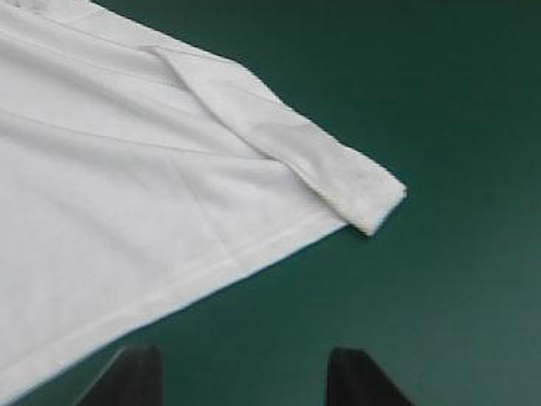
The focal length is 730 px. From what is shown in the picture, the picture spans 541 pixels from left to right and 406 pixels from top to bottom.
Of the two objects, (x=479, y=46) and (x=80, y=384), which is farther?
(x=479, y=46)

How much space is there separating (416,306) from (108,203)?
21.1 centimetres

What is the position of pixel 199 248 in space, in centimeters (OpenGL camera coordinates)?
(-4.5, -2.9, -46.5)

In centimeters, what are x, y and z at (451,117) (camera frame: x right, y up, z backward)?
(12.8, 6.1, -52.6)

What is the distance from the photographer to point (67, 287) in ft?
1.479

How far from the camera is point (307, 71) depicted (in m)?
0.554

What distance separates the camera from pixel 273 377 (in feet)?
1.371

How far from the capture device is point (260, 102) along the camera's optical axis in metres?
0.532

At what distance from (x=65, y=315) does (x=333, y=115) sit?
23.3 cm

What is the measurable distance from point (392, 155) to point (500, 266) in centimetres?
10.4

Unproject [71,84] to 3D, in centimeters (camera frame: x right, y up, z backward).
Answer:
(-15.0, 8.9, -54.5)

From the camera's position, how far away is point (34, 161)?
1.656 ft

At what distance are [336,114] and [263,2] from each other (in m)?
0.133

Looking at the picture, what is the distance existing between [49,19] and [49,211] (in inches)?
6.99

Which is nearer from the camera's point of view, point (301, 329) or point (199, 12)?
point (301, 329)

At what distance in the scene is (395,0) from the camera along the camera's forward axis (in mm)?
596

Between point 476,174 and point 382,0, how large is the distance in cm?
18.2

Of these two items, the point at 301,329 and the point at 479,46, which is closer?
the point at 301,329

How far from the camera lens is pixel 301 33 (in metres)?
0.577

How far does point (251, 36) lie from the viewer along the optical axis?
1.891ft

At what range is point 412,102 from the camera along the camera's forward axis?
1.753 feet
